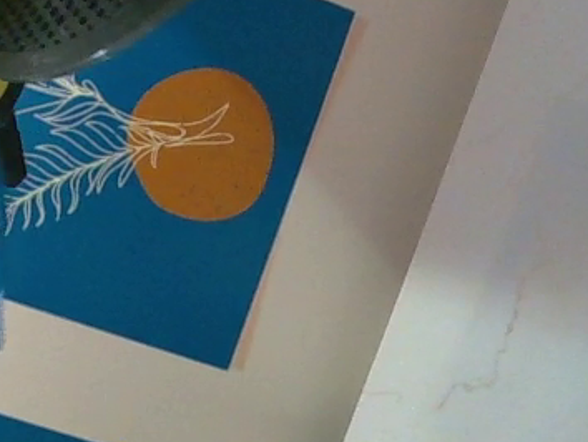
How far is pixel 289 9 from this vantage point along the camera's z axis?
718 millimetres

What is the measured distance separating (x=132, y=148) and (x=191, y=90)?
8.9 centimetres

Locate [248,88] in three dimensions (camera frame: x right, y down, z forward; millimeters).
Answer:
(-51, -141, 711)

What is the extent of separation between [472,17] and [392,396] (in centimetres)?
42.3

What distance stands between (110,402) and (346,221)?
1.079 ft

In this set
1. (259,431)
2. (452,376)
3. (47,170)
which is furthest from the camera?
(259,431)

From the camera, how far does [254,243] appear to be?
0.72 meters

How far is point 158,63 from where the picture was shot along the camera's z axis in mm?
689

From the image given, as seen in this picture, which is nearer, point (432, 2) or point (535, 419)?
point (535, 419)

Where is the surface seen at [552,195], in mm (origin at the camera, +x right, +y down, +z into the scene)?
(186, -18, 509)

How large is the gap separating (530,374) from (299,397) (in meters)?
0.33

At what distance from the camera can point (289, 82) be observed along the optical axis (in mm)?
720

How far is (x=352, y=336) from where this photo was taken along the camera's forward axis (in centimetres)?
74.6

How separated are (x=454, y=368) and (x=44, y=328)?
41.7cm

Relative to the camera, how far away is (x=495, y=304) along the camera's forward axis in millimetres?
523

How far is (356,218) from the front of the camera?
742mm

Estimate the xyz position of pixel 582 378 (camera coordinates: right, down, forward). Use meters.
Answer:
(0.170, 0.095, 0.411)

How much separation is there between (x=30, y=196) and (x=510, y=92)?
0.48 m

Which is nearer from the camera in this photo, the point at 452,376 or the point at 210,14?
the point at 452,376

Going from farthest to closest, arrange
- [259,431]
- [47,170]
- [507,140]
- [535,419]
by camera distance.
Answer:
[259,431], [47,170], [507,140], [535,419]

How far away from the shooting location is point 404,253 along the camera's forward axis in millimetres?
756

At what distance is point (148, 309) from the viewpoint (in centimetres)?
69.4

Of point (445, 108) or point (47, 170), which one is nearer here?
point (47, 170)
